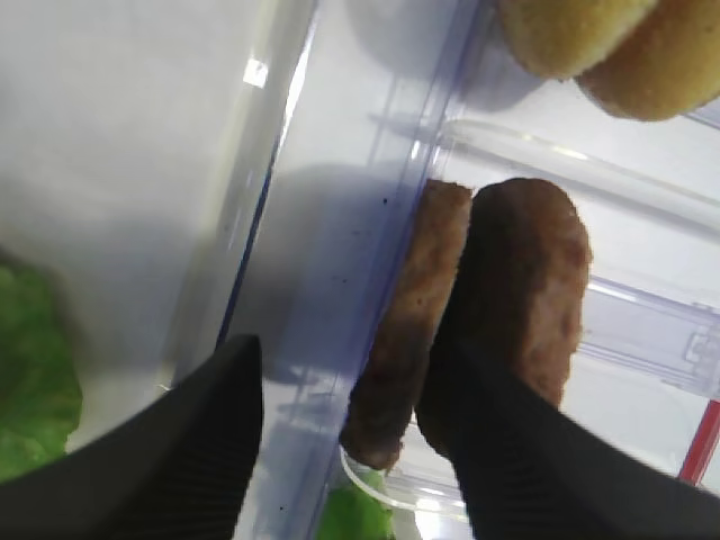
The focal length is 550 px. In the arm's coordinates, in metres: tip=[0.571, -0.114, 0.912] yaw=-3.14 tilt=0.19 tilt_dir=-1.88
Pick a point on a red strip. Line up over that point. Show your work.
Red strip: at (691, 467)
Going straight down, the gripper lands at: (345, 264)
Error right in the picture ≈ 0.163 m
Error up in the picture ≈ -0.099 m
Picture right, in the arm's axes = (cos(yaw), sin(yaw)) = (cos(-3.14), sin(-3.14)) = (-1.000, -0.002)
Picture up, in the arm's axes = (-sin(yaw), cos(yaw)) = (0.002, -1.000)
Move = error right × picture right + error up × picture up = 0.163 × (-1.000, -0.002) + (-0.099) × (0.002, -1.000) = (-0.163, 0.099) m
New position = tip + move = (0.571, -0.114) + (-0.163, 0.099) = (0.408, -0.015) m
Length of the move = √((-0.163)² + 0.099²) = 0.191 m
Already lined up (within 0.02 m)? 0.191 ≥ 0.02, so no
